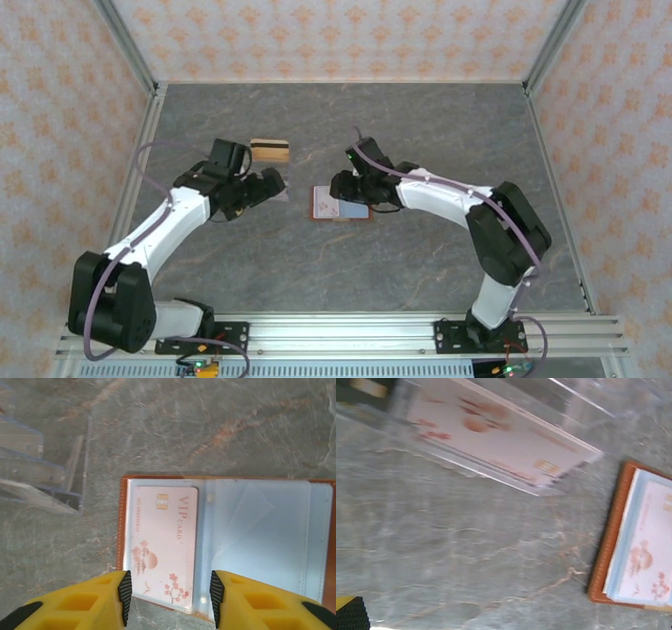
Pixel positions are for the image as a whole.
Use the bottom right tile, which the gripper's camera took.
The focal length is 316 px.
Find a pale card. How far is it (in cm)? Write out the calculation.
Location: (497, 432)
Edge pixels: (412, 397), (562, 476)
Apparent size = √((562 - 412)² + (476 - 397)²) = 170 px
Real size ≈ 8.8 cm
Depth = focal length × real size / apparent size = 316 × 8.8 / 170 = 16.4 cm
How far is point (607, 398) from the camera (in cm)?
21.4
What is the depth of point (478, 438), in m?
0.157
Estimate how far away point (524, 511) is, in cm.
19.9
